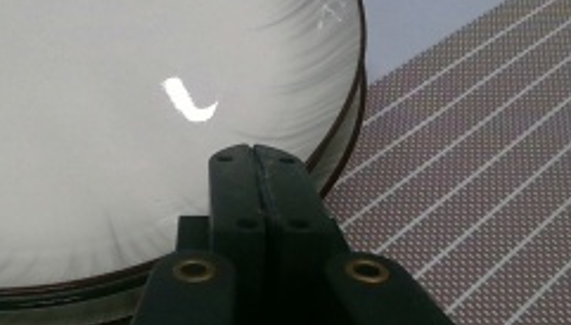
In this image, the depth of the surface at (13,174) is roughly 15 cm.
Measured point to point, the surface at (546,22) and the surface at (467,119) are 7 cm apart.
Looking at the surface at (316,221) and the surface at (254,62), the camera sits closer to the surface at (316,221).
From the viewpoint of this photo, the surface at (546,22) is 24 cm away.
The estimated depth of the surface at (555,231) from the camera is 17 cm.
When the surface at (373,271) and the surface at (467,119) are compared by camera distance, the farther is the surface at (467,119).
A straight line from the surface at (254,62) to the surface at (13,174) would be 9 cm long.
